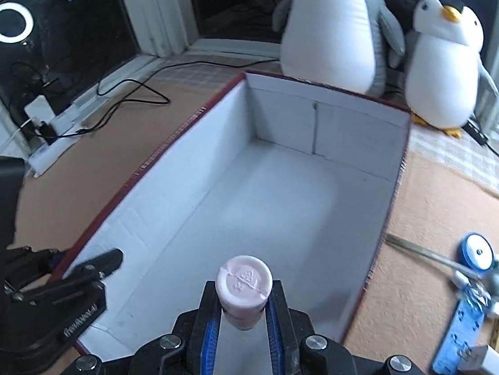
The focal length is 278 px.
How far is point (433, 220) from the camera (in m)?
0.259
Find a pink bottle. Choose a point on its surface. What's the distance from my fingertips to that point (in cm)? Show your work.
Where the fingertips would meet: pixel (244, 294), depth ≈ 12.9 cm
Pink bottle: pixel (243, 288), depth ≈ 10.5 cm
Ahead = object depth − fingertip depth = 10.5 − 12.9 = -2.4 cm
Right of the fingertips ≈ -0.1 cm
Down from the fingertips ≈ -0.9 cm
Total distance = √(ahead² + right² + down²) = √((-2.4)² + (-0.1)² + (-0.9)²) = 2.6 cm
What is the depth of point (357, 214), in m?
0.276
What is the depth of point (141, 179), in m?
0.212
